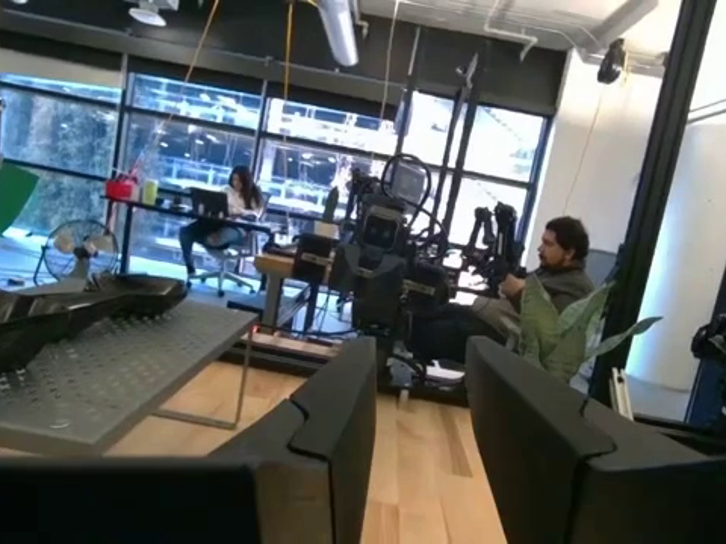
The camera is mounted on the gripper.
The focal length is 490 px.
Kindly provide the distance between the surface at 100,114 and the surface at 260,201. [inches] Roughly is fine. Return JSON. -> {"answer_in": 61}
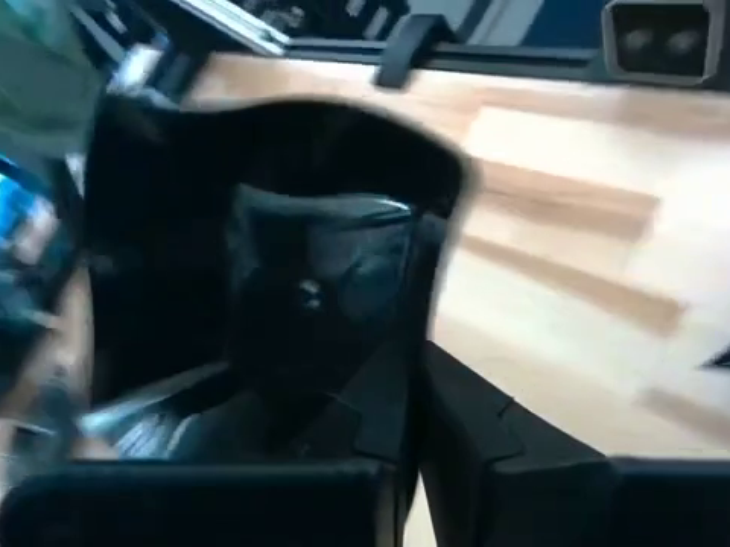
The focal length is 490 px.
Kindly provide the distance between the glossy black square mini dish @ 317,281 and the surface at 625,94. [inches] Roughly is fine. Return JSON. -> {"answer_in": 8}
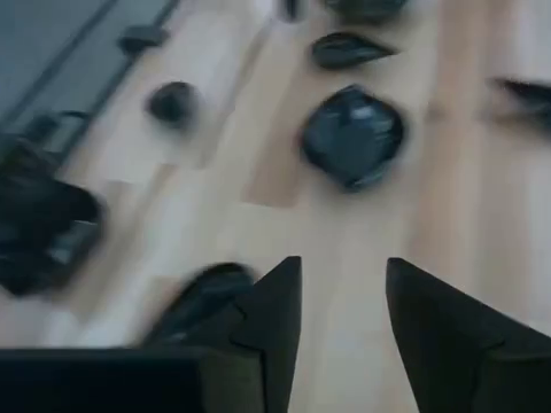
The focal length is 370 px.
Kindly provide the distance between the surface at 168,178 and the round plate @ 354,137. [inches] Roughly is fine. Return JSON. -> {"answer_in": 7}
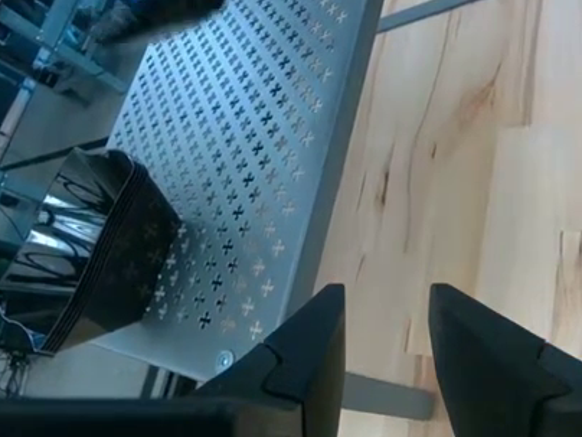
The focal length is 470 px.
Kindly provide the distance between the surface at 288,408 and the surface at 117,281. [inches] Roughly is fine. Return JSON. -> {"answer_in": 7}
